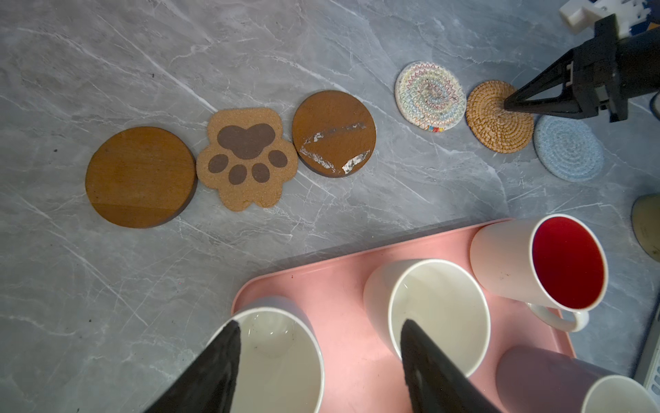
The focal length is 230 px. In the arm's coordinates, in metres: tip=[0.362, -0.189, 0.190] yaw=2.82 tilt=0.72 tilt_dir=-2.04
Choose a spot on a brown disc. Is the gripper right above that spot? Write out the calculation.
Brown disc: at (141, 179)
Spot straight below the gripper: (299, 291)
Error right in the picture: about -0.175 m
Error up in the picture: about 0.112 m
Picture right, in the arm's axes = (cos(yaw), sin(yaw)) = (cos(2.82), sin(2.82)) = (-0.949, 0.316)
Picture up, in the arm's axes = (-sin(yaw), cos(yaw)) = (-0.316, -0.949)
Move = error right * picture right + error up * picture up = -0.175 * (-0.949, 0.316) + 0.112 * (-0.316, -0.949) = (0.131, -0.162) m
New position = tip + move = (0.362, -0.189) + (0.131, -0.162) = (0.493, -0.351) m
Distance to move = sqrt(0.131^2 + (-0.162)^2) = 0.208 m
Lined up (within 0.02 m)? 0.208 >= 0.02, so no
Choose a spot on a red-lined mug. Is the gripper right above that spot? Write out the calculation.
Red-lined mug: at (514, 257)
Spot straight below the gripper: (299, 291)
Error right in the picture: about 0.208 m
Error up in the picture: about 0.033 m
Picture right, in the arm's axes = (cos(yaw), sin(yaw)) = (cos(2.82), sin(2.82)) = (-0.949, 0.316)
Picture up, in the arm's axes = (-sin(yaw), cos(yaw)) = (-0.316, -0.949)
Move = error right * picture right + error up * picture up = 0.208 * (-0.949, 0.316) + 0.033 * (-0.316, -0.949) = (-0.208, 0.034) m
New position = tip + move = (0.362, -0.189) + (-0.208, 0.034) = (0.154, -0.155) m
Distance to move = sqrt((-0.208)^2 + 0.034^2) = 0.211 m
Lined up (within 0.02 m)? 0.211 >= 0.02, so no
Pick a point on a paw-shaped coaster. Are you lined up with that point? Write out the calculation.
Paw-shaped coaster: at (248, 161)
Spot straight below the gripper: (299, 291)
Error right in the picture: about -0.064 m
Error up in the picture: about 0.140 m
Picture right, in the arm's axes = (cos(yaw), sin(yaw)) = (cos(2.82), sin(2.82)) = (-0.949, 0.316)
Picture up, in the arm's axes = (-sin(yaw), cos(yaw)) = (-0.316, -0.949)
Move = error right * picture right + error up * picture up = -0.064 * (-0.949, 0.316) + 0.140 * (-0.316, -0.949) = (0.016, -0.153) m
New position = tip + move = (0.362, -0.189) + (0.016, -0.153) = (0.378, -0.342) m
Distance to move = sqrt(0.016^2 + (-0.153)^2) = 0.154 m
Lined up (within 0.02 m)? 0.154 >= 0.02, so no
